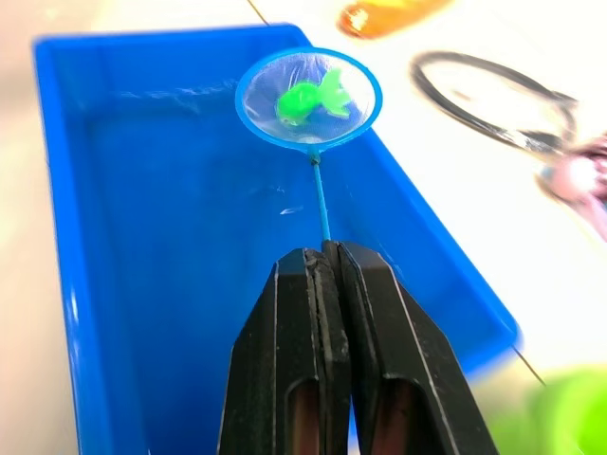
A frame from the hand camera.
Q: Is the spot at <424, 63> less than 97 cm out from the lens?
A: yes
